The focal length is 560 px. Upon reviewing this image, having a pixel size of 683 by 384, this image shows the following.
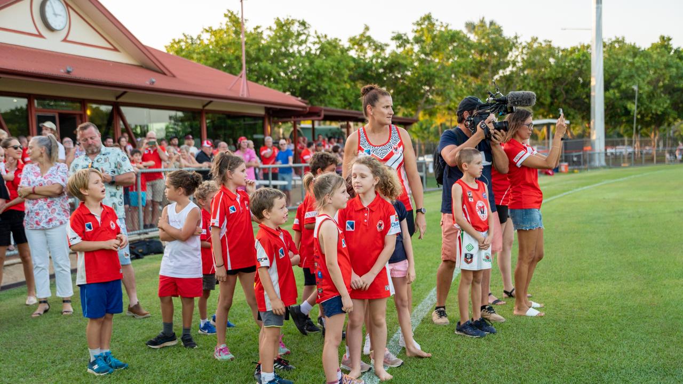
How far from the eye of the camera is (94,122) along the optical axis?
1468 cm

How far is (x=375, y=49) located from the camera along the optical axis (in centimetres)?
3653

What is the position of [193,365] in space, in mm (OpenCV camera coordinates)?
(-1131, 1327, 4277)

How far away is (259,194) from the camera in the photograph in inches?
156

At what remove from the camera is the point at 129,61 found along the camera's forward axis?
16297 millimetres

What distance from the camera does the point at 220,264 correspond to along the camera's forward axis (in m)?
4.22

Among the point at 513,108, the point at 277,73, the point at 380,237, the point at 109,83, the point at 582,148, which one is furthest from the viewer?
the point at 582,148

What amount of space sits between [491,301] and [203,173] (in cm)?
757

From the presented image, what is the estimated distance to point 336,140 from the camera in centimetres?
2509

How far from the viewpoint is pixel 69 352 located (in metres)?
4.70

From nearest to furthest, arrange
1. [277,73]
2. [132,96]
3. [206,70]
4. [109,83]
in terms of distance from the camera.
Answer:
1. [109,83]
2. [132,96]
3. [206,70]
4. [277,73]

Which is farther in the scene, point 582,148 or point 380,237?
point 582,148

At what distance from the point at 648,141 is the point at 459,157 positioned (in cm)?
4708

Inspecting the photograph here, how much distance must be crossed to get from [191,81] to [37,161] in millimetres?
12082

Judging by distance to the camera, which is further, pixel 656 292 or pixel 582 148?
pixel 582 148

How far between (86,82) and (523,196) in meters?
11.0

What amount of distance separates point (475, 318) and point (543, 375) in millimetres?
1050

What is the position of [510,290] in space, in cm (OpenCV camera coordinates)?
(180, 105, 594)

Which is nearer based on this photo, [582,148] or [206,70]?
[206,70]

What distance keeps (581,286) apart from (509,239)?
1.01 m

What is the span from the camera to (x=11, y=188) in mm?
6699

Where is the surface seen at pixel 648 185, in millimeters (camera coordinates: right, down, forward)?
(10274, -206, 18766)

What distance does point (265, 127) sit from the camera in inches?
809
